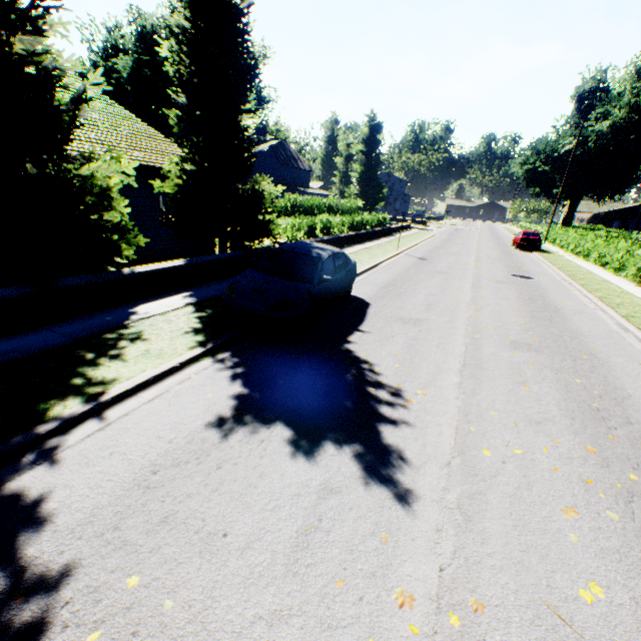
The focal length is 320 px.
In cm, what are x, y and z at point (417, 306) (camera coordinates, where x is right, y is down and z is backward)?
(299, -42, -993)

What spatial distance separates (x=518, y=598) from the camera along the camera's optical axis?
261 cm

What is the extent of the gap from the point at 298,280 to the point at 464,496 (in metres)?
5.19

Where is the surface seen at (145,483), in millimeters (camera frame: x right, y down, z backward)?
(-1818, 1693, -3334)

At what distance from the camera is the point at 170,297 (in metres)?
8.52

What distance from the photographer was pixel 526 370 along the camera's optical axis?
649 centimetres

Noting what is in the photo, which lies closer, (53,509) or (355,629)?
(355,629)

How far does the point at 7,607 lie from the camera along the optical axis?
2.29m

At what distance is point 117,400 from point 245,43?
11.7m

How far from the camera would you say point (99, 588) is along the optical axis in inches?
96.2

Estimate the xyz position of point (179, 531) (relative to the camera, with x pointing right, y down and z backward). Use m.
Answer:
(-1.27, 1.90, -2.89)

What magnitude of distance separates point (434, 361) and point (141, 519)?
17.8 ft

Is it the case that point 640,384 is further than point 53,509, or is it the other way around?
point 640,384

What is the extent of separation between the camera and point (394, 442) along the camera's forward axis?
4203 millimetres

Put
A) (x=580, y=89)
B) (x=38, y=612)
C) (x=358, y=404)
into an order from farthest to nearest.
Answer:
1. (x=580, y=89)
2. (x=358, y=404)
3. (x=38, y=612)

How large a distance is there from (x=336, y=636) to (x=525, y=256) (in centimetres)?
2792

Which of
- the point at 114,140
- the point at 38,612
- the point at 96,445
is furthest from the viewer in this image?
the point at 114,140

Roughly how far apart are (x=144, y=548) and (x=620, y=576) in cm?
417

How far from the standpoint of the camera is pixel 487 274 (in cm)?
1598

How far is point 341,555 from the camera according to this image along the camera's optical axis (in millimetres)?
2812

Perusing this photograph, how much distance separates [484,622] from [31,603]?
11.0ft

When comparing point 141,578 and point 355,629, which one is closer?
point 355,629

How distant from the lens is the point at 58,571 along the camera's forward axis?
2.53 meters
